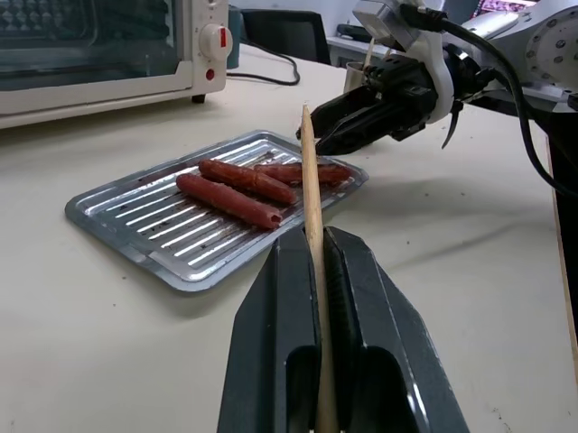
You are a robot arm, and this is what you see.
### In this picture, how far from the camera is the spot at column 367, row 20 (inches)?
10.2

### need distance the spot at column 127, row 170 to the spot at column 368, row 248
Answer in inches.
10.1

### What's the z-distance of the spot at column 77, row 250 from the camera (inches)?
8.0

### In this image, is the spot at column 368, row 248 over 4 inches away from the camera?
no

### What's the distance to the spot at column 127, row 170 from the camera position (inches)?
11.2

